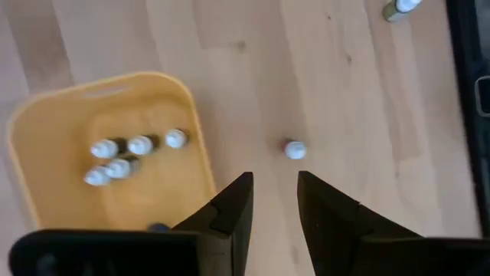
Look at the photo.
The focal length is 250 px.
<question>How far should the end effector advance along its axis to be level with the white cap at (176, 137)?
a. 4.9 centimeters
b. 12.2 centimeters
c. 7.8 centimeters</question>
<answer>b. 12.2 centimeters</answer>
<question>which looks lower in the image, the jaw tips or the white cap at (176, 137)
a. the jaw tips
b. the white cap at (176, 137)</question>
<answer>a. the jaw tips</answer>
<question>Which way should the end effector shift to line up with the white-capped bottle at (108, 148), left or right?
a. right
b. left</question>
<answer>b. left</answer>
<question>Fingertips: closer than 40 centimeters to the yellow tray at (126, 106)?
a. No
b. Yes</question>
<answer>b. Yes</answer>
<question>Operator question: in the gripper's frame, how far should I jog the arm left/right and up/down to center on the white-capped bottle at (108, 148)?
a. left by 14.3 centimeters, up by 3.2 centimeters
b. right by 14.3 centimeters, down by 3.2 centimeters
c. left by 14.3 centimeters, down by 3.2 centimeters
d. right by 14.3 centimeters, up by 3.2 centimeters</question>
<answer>c. left by 14.3 centimeters, down by 3.2 centimeters</answer>
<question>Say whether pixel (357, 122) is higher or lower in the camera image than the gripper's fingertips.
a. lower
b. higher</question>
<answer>b. higher</answer>
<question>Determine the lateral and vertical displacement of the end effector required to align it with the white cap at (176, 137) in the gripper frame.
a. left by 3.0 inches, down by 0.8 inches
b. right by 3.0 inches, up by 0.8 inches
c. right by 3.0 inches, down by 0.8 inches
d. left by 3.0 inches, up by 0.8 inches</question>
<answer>a. left by 3.0 inches, down by 0.8 inches</answer>
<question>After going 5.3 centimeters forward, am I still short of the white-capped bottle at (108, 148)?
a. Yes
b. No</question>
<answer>a. Yes</answer>
